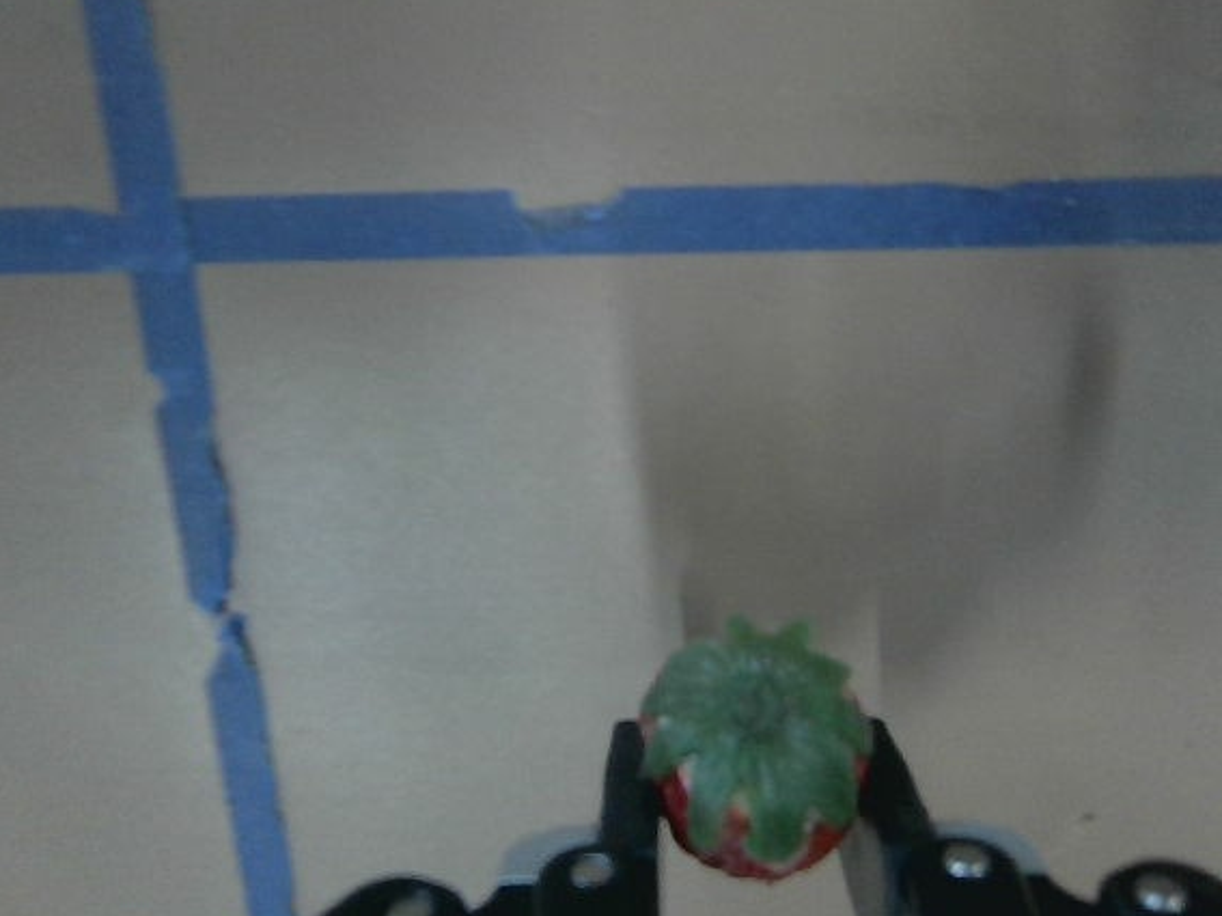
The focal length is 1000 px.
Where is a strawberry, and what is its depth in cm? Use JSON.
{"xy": [753, 723], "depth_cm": 12.7}
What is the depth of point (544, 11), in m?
0.141
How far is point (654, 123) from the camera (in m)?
0.146
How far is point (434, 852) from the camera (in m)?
0.183
